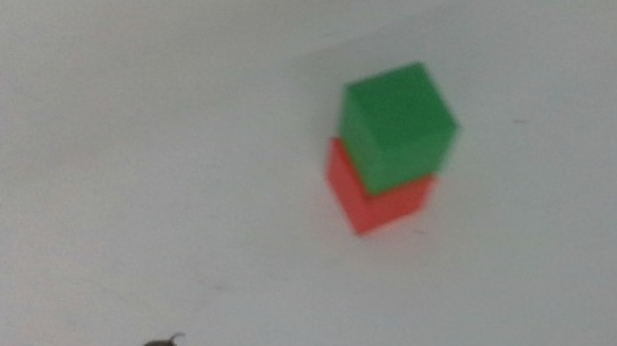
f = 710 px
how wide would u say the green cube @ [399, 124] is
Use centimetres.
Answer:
6.3 centimetres.
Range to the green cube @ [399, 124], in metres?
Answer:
0.387 metres.
